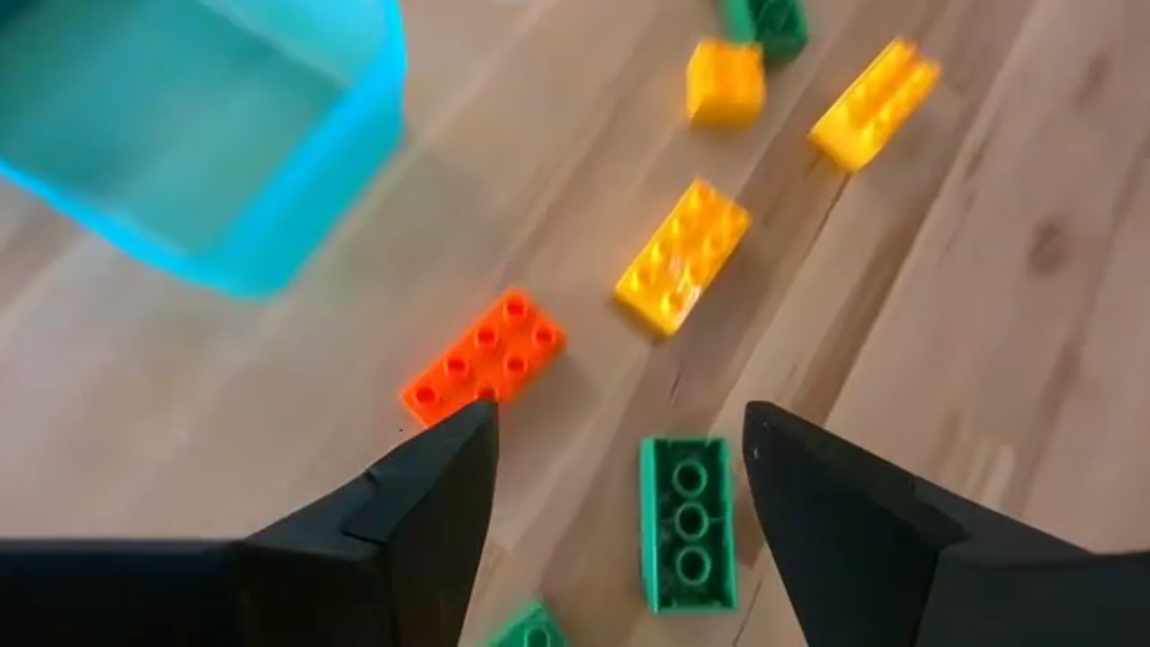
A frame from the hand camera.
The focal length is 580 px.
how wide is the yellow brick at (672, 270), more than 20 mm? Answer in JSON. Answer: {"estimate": true}
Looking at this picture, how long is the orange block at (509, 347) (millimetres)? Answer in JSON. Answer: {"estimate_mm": 64}
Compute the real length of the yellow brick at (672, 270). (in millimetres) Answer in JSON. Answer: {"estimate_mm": 66}
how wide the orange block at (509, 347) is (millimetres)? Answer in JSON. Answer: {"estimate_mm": 30}
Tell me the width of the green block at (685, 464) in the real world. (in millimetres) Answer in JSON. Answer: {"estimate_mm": 34}
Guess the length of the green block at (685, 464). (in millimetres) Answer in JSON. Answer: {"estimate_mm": 65}
